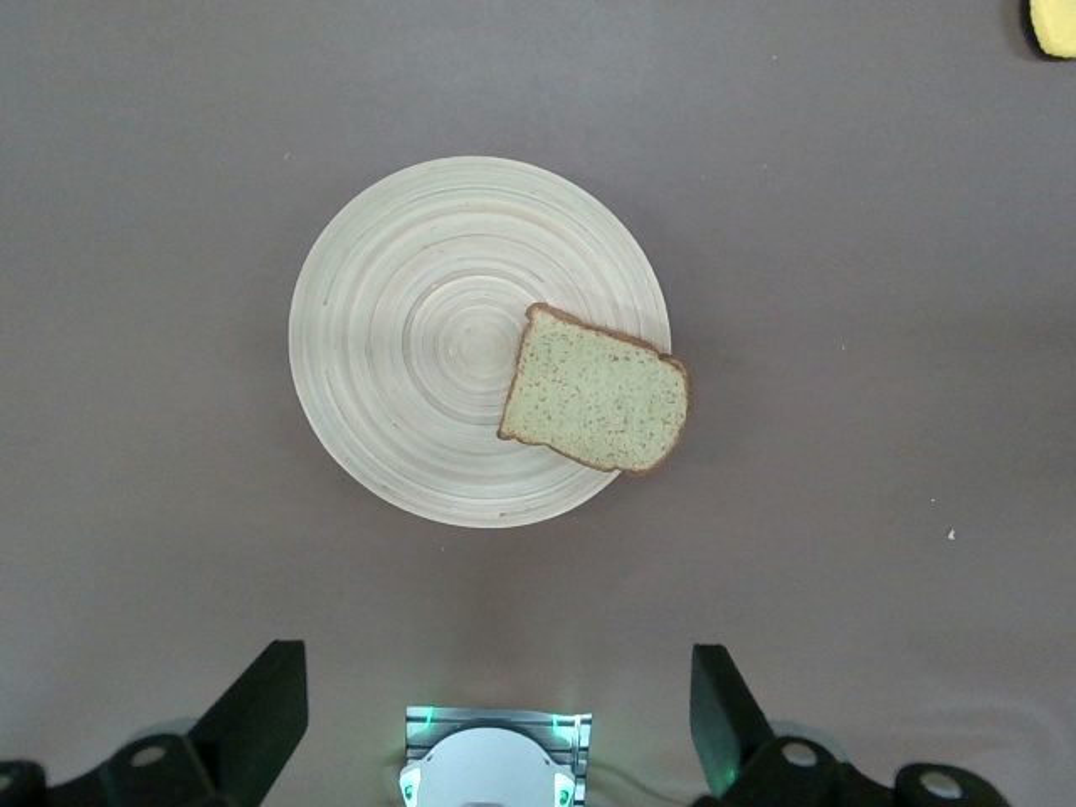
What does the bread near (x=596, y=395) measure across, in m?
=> Approximately 0.137 m.
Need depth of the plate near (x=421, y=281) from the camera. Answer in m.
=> 0.515 m.
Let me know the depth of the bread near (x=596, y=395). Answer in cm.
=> Maybe 51.3 cm.
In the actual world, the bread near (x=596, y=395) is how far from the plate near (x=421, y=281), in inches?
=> Somewhere around 6.5 in.
